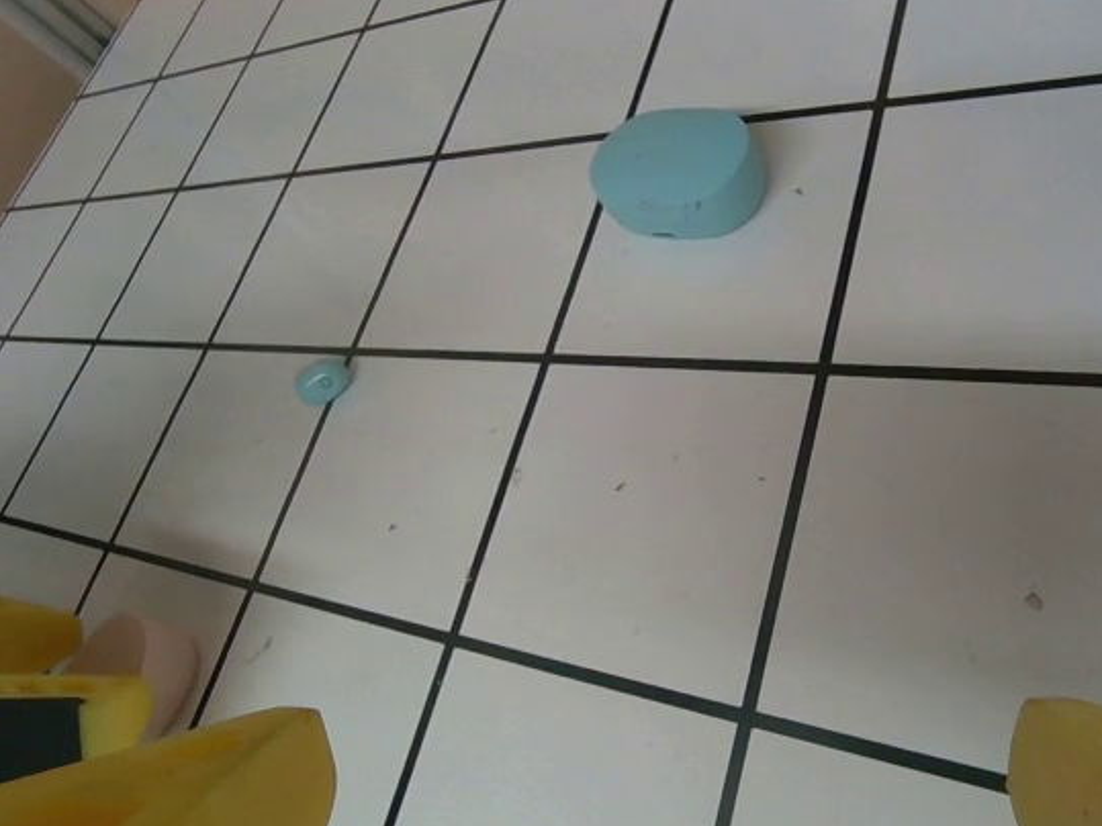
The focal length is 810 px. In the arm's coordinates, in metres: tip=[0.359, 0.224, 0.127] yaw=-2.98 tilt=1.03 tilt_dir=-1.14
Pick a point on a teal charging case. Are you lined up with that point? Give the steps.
Teal charging case: pixel (681, 172)
Where the gripper would land if it went straight down: (875, 818)
Offset right in the image ≈ -0.028 m
Offset up in the image ≈ 0.189 m
Image right, in the arm's axes = (cos(yaw), sin(yaw)) = (cos(-2.98), sin(-2.98)) = (-0.987, -0.161)
Image up, in the arm's axes = (-sin(yaw), cos(yaw)) = (0.161, -0.987)
Move = offset right * image right + offset up * image up = -0.028 * (-0.987, -0.161) + 0.189 * (0.161, -0.987) = (0.058, -0.182) m
Goal = tip + move = (0.359, 0.224) + (0.058, -0.182) = (0.417, 0.042) m
Distance to move = sqrt(0.058^2 + (-0.182)^2) = 0.191 m
Lined up (within 0.02 m)? 0.191 >= 0.02, so no
